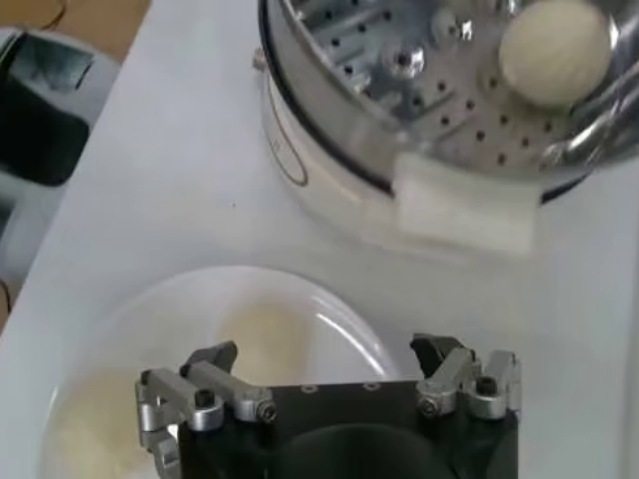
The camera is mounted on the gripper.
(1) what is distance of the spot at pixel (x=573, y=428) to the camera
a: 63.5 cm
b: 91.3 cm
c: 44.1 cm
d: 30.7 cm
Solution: c
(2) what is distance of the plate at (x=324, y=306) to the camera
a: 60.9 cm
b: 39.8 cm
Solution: b
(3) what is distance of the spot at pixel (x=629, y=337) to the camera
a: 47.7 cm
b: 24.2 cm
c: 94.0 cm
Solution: a
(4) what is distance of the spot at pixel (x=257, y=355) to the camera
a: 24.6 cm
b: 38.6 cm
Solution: b
